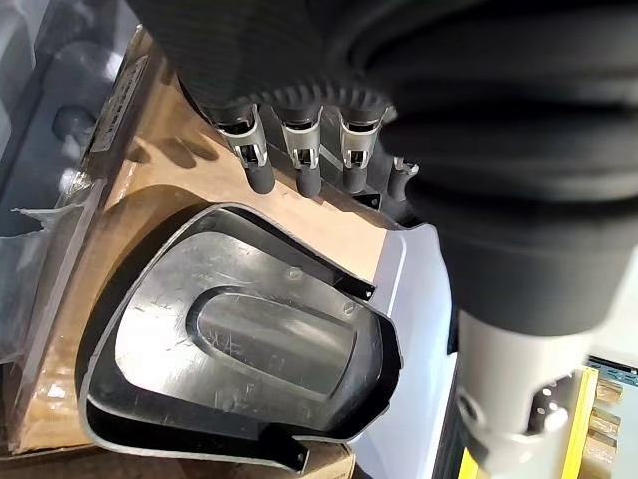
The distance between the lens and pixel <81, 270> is 18.2 cm.
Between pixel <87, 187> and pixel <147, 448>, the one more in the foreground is pixel <147, 448>.
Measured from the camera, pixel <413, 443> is 34.5 cm away.
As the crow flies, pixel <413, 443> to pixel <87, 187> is 39.9 cm.
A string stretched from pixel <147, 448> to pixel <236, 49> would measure 19.3 cm.
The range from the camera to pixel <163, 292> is 20.1 cm.
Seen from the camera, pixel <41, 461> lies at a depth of 18.6 cm.
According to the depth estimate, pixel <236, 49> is 7.3 cm from the camera.
